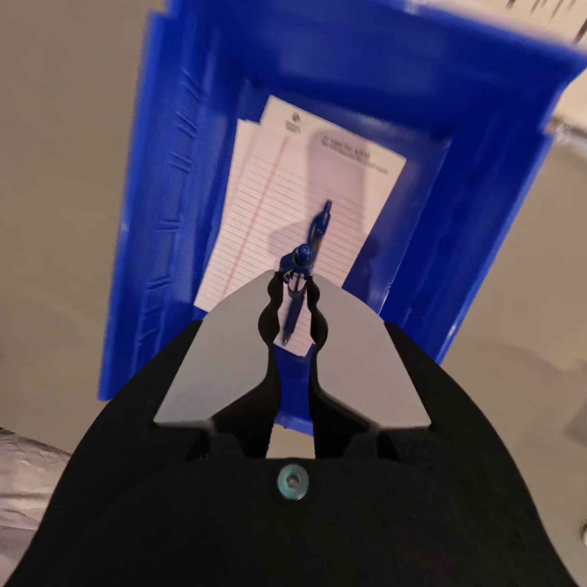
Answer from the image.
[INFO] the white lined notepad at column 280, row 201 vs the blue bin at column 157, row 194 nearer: The blue bin
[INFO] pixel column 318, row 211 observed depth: 24.1 cm
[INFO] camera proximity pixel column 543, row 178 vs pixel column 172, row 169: Pixel column 172, row 169
